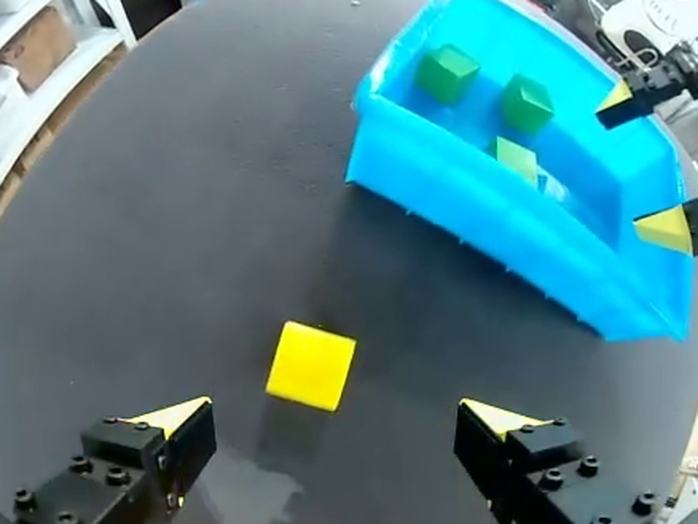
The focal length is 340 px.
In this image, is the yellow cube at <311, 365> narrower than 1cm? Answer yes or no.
no
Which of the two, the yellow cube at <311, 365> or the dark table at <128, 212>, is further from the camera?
the dark table
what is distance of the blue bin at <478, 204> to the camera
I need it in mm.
140mm
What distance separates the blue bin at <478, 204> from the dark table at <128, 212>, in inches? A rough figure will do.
7in
